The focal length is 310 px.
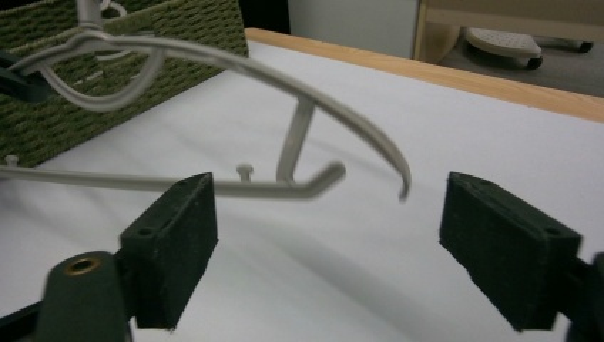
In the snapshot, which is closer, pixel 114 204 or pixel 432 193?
pixel 432 193

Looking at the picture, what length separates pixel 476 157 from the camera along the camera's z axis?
30.4 centimetres

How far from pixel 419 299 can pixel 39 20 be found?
2.228ft

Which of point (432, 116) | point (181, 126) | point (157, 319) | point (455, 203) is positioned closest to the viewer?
point (157, 319)

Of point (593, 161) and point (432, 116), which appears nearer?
point (593, 161)

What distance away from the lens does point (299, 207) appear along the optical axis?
281 millimetres

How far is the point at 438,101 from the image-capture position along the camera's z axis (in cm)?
38.2

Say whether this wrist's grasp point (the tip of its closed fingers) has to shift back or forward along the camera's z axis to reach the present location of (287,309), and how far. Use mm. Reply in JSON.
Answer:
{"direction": "forward", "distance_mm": 101}

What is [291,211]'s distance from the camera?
27.8cm

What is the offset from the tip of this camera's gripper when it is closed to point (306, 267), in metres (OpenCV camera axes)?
(-0.005, 0.067, 0.123)

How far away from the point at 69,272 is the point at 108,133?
0.41 m

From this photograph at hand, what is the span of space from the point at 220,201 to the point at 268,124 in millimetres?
129

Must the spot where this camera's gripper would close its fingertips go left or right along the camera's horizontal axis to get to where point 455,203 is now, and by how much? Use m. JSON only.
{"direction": "right", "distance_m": 0.037}

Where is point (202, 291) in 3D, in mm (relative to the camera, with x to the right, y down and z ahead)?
(-73, 90, 230)

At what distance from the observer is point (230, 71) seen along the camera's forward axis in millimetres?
510

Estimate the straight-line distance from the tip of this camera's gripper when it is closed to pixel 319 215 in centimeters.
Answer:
16.2

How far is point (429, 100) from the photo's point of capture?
0.39 m

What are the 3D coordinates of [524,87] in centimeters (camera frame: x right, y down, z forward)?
(30.5, -11.4, 42.0)

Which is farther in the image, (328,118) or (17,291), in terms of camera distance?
(328,118)

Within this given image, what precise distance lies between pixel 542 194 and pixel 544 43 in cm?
201.1

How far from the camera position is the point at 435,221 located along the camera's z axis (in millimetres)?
254

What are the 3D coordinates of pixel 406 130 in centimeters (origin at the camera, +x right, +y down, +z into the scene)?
(11.8, -4.5, 34.7)

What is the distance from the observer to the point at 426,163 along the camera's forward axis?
1.000 feet

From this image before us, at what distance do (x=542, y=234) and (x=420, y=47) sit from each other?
5.128 ft

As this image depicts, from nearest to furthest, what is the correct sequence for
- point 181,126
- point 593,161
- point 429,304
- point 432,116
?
point 429,304, point 593,161, point 432,116, point 181,126

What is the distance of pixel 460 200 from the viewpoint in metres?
0.09

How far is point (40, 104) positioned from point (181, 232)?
39.8cm
